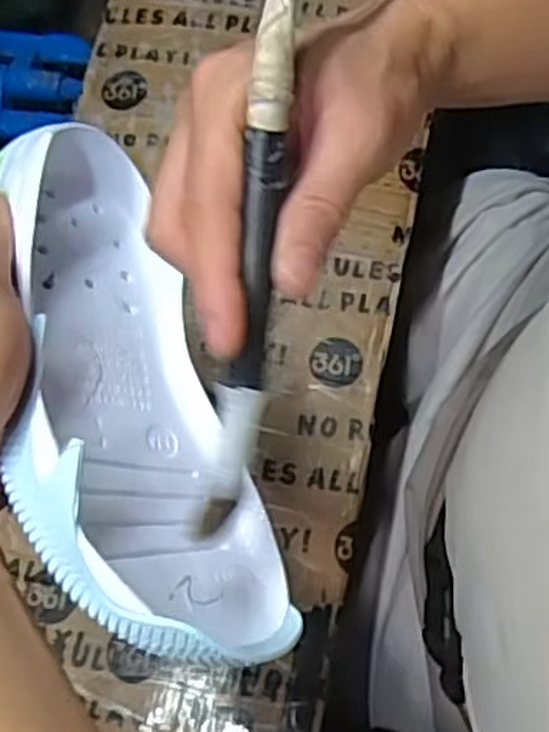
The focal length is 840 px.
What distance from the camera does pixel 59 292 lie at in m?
0.340

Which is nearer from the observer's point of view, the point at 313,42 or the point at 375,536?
the point at 313,42

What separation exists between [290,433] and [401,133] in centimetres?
26.7

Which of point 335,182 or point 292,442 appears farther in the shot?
point 292,442

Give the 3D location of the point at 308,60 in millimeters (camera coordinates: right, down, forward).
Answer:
(12, -103, 284)

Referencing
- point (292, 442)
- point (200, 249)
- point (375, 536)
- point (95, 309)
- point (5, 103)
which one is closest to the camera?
point (200, 249)

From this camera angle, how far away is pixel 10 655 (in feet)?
0.809

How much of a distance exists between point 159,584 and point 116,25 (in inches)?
18.76

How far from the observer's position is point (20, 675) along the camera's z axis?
24.5 cm

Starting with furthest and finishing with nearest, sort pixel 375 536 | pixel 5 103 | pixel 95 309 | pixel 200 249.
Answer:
1. pixel 5 103
2. pixel 375 536
3. pixel 95 309
4. pixel 200 249

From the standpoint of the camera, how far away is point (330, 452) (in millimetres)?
521

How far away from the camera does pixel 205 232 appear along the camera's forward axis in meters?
0.268

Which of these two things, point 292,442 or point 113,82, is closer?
point 292,442

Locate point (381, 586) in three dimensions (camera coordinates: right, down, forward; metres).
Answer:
(0.074, 0.153, 0.576)

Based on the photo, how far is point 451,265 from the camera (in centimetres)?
63.6

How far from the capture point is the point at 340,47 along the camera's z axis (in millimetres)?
288

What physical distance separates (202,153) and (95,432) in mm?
111

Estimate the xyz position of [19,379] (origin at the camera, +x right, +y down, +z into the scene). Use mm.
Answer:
(-83, 5, 282)

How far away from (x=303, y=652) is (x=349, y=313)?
0.212 metres

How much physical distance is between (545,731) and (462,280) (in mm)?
422

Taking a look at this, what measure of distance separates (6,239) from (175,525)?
0.401 ft

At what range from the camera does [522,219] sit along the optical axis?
628 mm

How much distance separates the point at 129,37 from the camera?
0.623 metres
